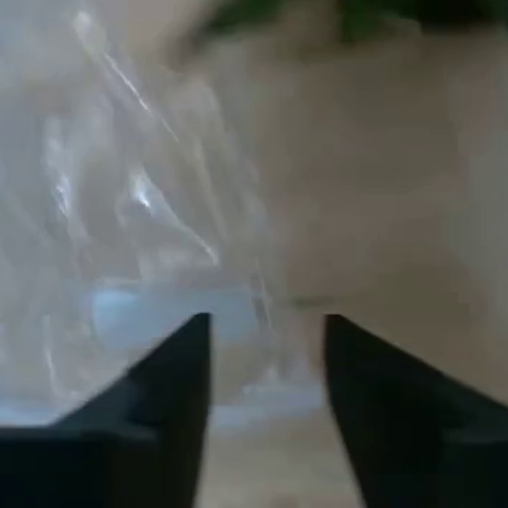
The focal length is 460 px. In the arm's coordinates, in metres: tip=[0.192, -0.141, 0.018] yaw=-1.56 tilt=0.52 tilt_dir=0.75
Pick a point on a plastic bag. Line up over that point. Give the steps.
Plastic bag: pixel (94, 217)
Spot straight below the gripper: (300, 318)
Gap right in the picture ~ -0.075 m
Gap up in the picture ~ 0.033 m
Picture right, in the arm's axes = (cos(yaw), sin(yaw)) = (cos(-1.56), sin(-1.56)) = (0.011, -1.000)
Picture up, in the arm's axes = (-sin(yaw), cos(yaw)) = (1.000, 0.011)
Move = gap right * picture right + gap up * picture up = -0.075 * (0.011, -1.000) + 0.033 * (1.000, 0.011) = (0.032, 0.075) m
New position = tip + move = (0.192, -0.141) + (0.032, 0.075) = (0.224, -0.066) m
Length of the move = sqrt(0.032**2 + 0.075**2) = 0.082 m
Lined up before the move (within 0.02 m)? 0.082 >= 0.02, so no
